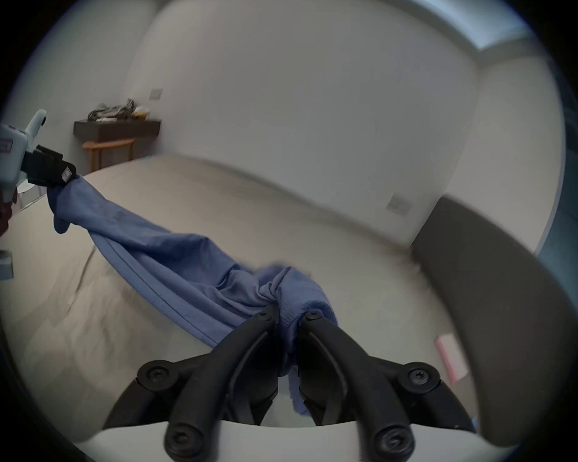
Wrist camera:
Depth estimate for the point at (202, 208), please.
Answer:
0.643 meters
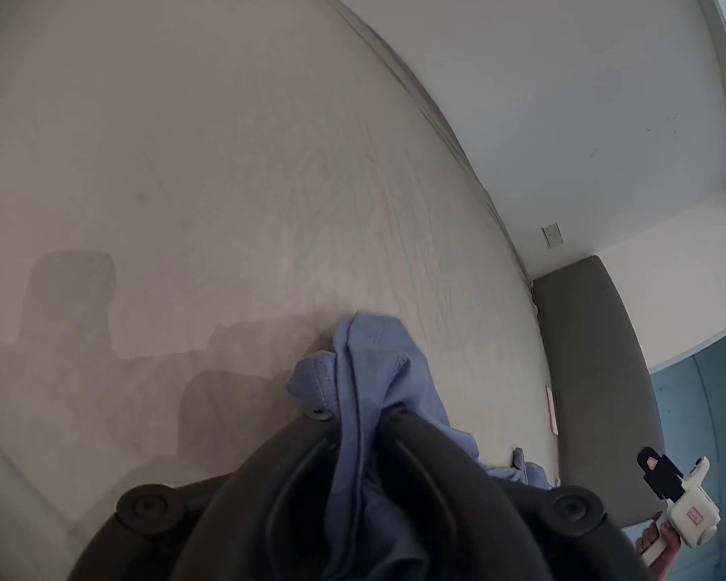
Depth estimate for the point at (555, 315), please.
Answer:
1.340 meters
